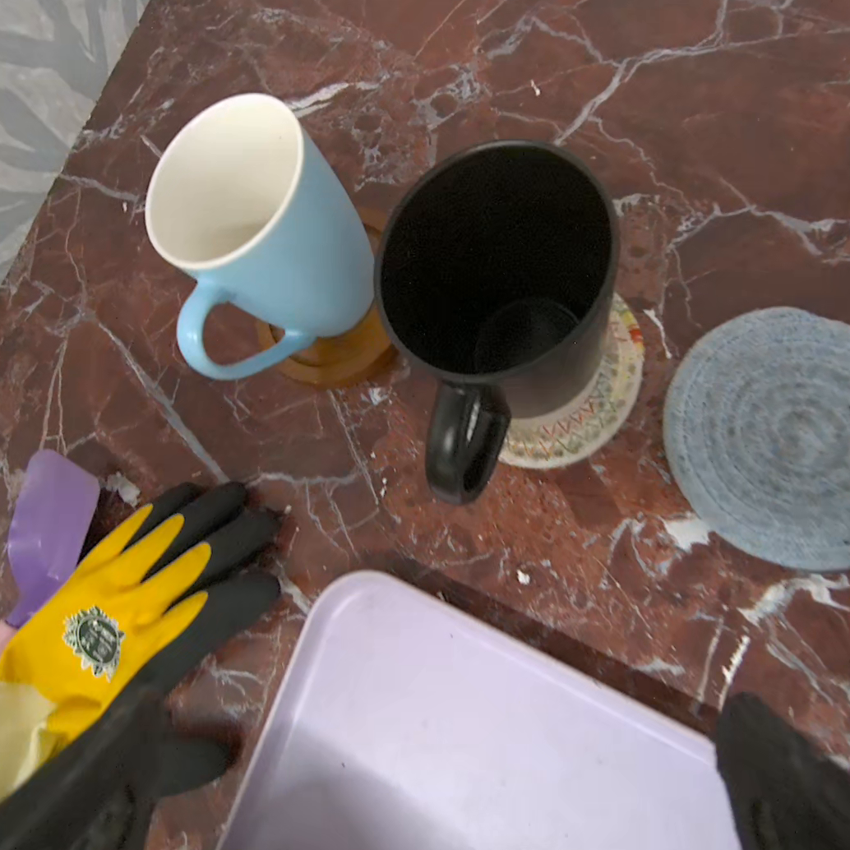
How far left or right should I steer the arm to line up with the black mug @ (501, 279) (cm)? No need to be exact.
Right 4 cm.
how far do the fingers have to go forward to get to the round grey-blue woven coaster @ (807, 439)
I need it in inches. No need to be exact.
6 in.
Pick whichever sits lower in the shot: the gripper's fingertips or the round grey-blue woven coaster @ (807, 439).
The gripper's fingertips.
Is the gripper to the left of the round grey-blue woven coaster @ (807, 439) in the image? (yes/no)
Yes.
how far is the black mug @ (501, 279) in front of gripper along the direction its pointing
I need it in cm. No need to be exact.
21 cm.
